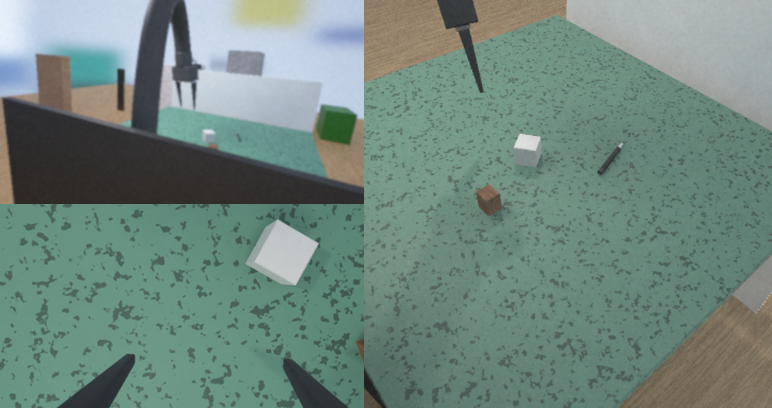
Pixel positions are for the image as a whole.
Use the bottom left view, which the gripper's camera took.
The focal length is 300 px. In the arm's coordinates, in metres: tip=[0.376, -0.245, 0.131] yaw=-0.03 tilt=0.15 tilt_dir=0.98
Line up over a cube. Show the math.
Cube: pixel (282, 253)
Where the gripper would land: (198, 322)
Gap right in the picture ≈ 0.070 m
Gap up in the picture ≈ 0.068 m
Picture right, in the arm's axes = (cos(yaw), sin(yaw)) = (cos(-0.03), sin(-0.03)) = (1.000, -0.030)
Picture up, in the arm's axes = (-sin(yaw), cos(yaw)) = (0.030, 1.000)
Move = gap right * picture right + gap up * picture up = 0.070 * (1.000, -0.030) + 0.068 * (0.030, 1.000) = (0.072, 0.066) m
Goal = tip + move = (0.376, -0.245) + (0.072, 0.066) = (0.448, -0.179) m
Length of the move = sqrt(0.072^2 + 0.066^2) = 0.098 m
Lined up already (within 0.02 m)? 0.098 >= 0.02, so no
